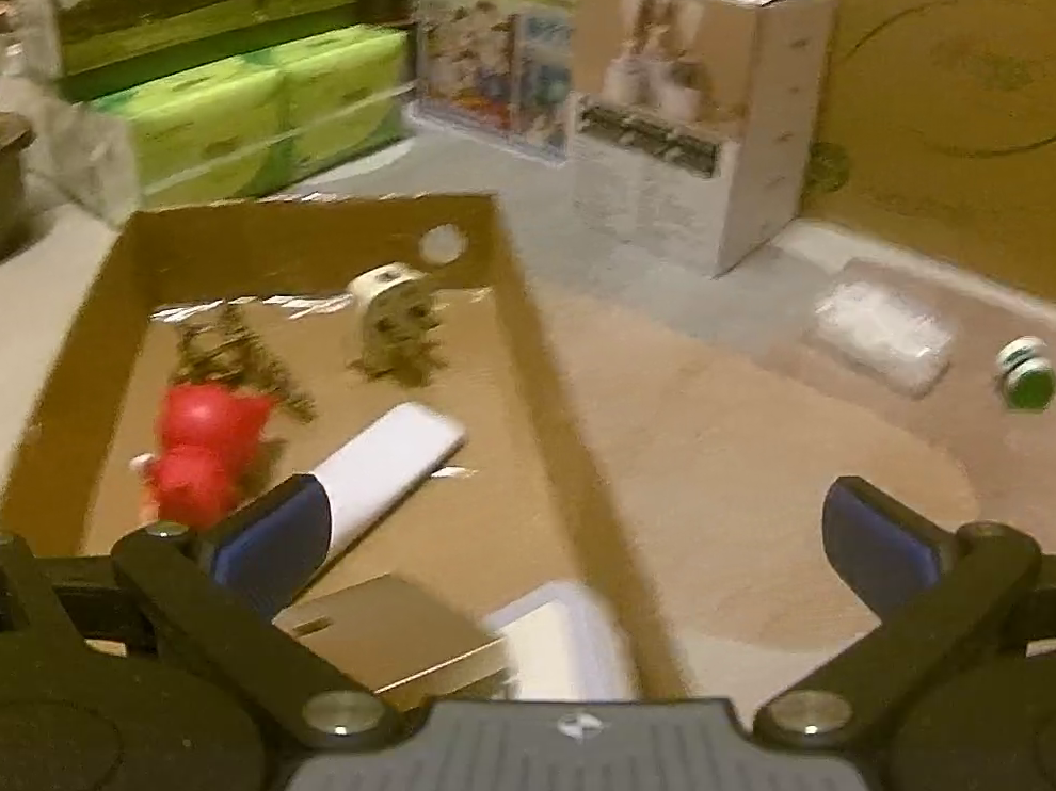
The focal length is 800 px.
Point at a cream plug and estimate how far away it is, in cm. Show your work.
Position in the image: (392, 313)
Endpoints: (386, 266), (403, 363)
Span in the image = √((403 - 386)² + (363 - 266)²) = 98 px
Physical span ≈ 5.0 cm
Distance = focal length · physical span / span in the image = 800 · 5.0 / 98 = 40.8 cm
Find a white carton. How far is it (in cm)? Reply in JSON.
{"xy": [696, 95], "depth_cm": 47.1}
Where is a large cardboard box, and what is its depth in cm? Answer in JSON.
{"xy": [1026, 42], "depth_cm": 45.7}
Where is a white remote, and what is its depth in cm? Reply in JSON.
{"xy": [386, 473], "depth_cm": 32.3}
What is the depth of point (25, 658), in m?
0.057
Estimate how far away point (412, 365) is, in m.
0.404
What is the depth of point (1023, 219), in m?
0.509
